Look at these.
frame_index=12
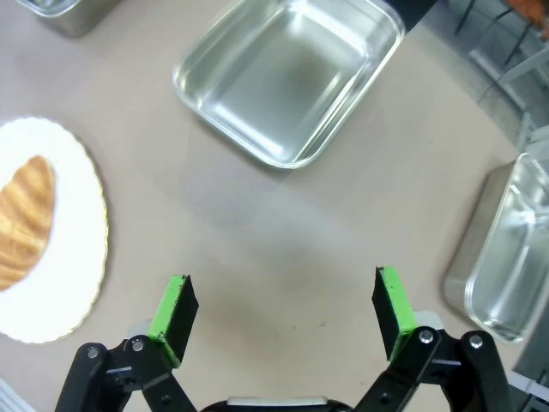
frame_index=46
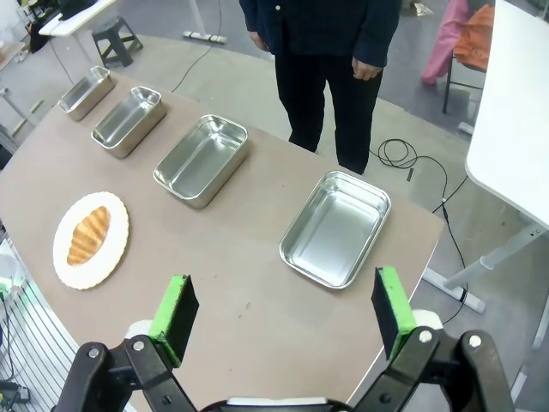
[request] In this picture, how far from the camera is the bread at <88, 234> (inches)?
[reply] 21.8 inches
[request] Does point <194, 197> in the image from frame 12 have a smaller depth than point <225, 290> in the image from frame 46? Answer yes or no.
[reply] yes
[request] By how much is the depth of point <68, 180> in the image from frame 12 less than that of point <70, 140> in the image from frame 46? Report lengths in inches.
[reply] 20.4 inches
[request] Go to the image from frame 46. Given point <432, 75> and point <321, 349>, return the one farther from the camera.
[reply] point <432, 75>
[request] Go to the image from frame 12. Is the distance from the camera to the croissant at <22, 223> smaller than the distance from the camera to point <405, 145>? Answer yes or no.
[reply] yes
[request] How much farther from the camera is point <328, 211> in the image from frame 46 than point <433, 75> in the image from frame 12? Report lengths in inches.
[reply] 10.1 inches
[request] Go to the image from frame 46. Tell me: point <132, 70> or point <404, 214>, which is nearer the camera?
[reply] point <404, 214>
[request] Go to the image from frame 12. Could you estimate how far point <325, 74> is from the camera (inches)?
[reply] 10.7 inches
